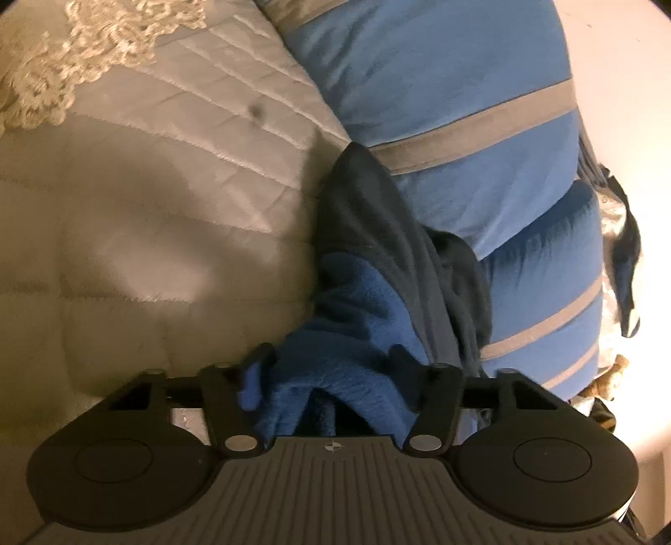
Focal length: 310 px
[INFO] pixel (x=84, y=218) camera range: 4 inches
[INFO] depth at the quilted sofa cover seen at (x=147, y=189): 5 inches
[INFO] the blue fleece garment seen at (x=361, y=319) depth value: 7 inches
